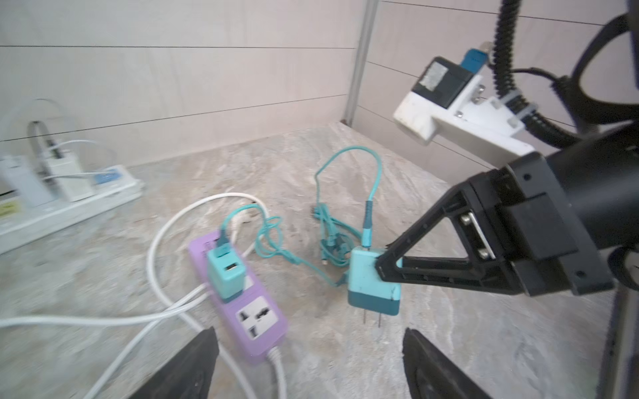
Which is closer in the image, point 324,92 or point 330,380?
point 330,380

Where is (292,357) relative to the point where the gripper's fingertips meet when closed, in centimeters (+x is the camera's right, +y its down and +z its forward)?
(-1.7, 10.1, 15.7)

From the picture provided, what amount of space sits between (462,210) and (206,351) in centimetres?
15.1

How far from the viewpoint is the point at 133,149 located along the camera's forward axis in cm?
48.5

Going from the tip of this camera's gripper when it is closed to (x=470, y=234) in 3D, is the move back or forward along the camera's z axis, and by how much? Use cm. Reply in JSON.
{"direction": "forward", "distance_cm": 4.7}

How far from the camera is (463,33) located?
49.4 cm

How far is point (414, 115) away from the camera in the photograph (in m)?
0.16

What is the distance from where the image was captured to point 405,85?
631mm

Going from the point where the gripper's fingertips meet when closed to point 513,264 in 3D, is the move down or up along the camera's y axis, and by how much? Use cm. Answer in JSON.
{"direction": "up", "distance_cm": 2.5}

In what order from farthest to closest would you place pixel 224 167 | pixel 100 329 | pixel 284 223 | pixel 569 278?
pixel 224 167 > pixel 284 223 > pixel 100 329 > pixel 569 278

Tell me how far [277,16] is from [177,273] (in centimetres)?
55.2

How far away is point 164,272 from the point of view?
12.15 inches

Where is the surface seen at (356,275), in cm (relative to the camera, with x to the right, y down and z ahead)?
(3.9, 4.9, 18.5)

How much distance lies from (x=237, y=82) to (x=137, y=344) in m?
0.52

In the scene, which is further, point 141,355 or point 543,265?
point 141,355

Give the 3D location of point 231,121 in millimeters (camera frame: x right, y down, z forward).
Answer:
(-202, -220, 579)

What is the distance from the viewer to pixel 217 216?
39.5cm

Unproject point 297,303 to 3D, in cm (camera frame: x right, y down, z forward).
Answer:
(-1.5, 11.3, 29.6)

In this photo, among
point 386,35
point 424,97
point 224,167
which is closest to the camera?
point 424,97

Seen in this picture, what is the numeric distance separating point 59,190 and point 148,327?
0.901 ft

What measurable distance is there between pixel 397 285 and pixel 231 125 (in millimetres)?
561

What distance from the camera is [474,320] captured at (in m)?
0.30

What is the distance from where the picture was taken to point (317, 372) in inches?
9.56

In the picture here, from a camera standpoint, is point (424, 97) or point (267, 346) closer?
point (424, 97)

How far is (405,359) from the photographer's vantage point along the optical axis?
0.289 ft

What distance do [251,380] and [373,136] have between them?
731mm

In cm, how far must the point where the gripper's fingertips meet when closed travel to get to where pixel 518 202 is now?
12.3
